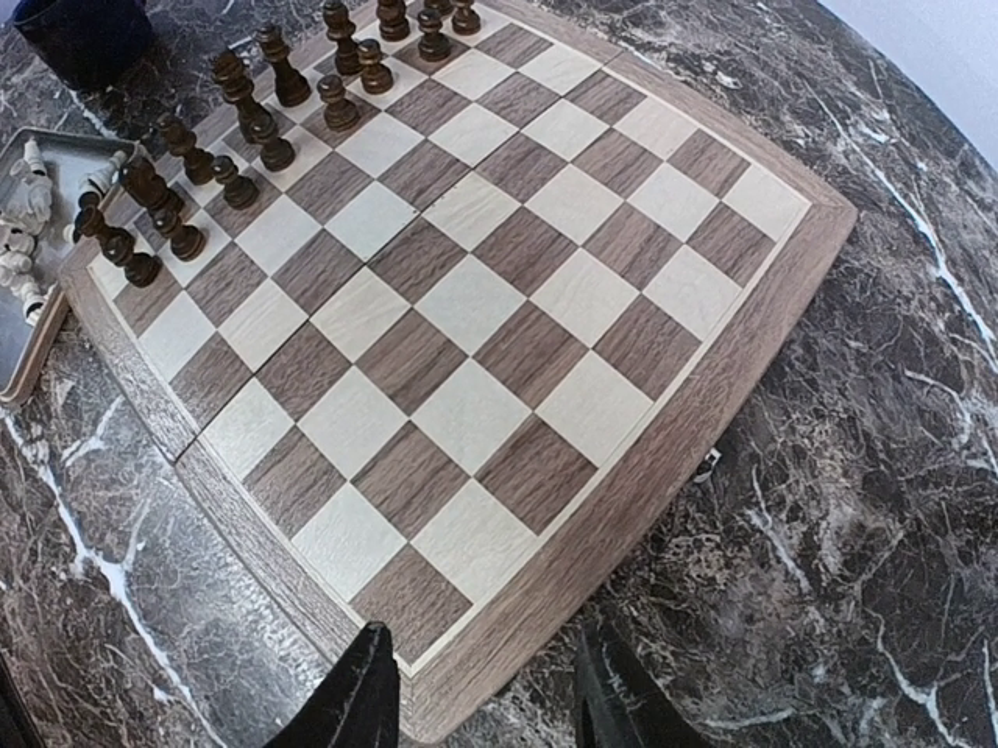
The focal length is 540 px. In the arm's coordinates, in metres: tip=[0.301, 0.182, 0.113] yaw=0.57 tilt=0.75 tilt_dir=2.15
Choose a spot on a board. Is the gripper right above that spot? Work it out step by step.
Board: pixel (468, 359)
Spot straight below the gripper: (490, 600)
Offset right in the image ≈ -0.007 m
Offset up in the image ≈ 0.083 m
Image right, in the arm's axes = (cos(yaw), sin(yaw)) = (cos(0.57), sin(0.57)) = (0.842, 0.540)
Image up, in the arm's axes = (-sin(yaw), cos(yaw)) = (-0.540, 0.842)
Move = offset right × image right + offset up × image up = -0.007 × (0.842, 0.540) + 0.083 × (-0.540, 0.842) = (-0.051, 0.066) m
Target = tip + move = (0.301, 0.182) + (-0.051, 0.066) = (0.250, 0.248) m
Distance to move = √((-0.051)² + 0.066²) = 0.083 m
Lined up (within 0.02 m)? 0.083 ≥ 0.02, so no
